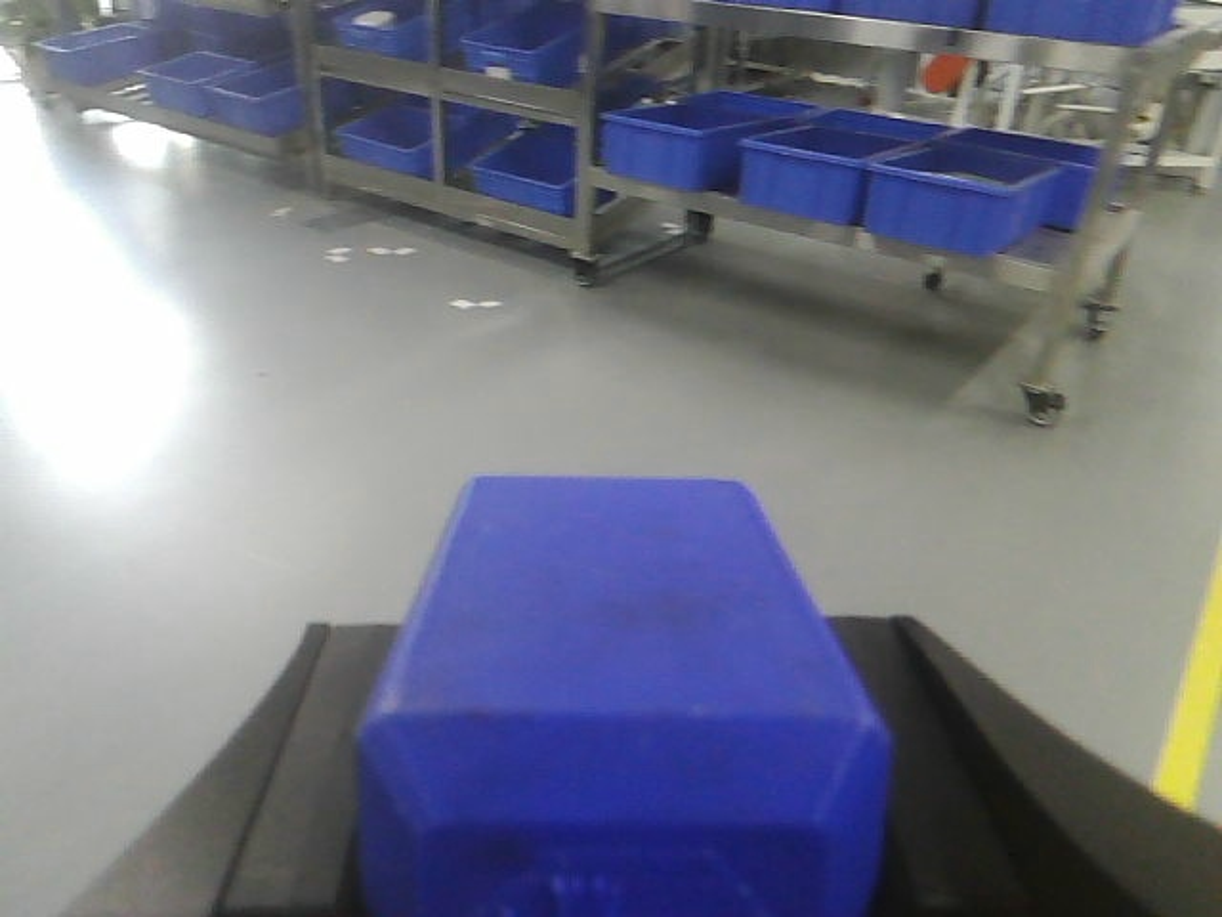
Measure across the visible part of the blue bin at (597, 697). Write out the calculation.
Actual span ≈ 4.0 cm
Edges: (371, 697), (865, 697)
Apparent span = 865 - 371 = 494 px
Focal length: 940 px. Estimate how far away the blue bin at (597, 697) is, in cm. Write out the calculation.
Distance = focal length × actual span / apparent span = 940 × 4.0 / 494 = 7.6 cm
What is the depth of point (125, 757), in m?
1.341
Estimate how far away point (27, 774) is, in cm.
130.9
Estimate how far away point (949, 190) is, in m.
2.204
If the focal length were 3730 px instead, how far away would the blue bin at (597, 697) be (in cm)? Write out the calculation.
Distance = focal length × actual span / apparent span = 3730 × 4.0 / 494 = 30.2 cm
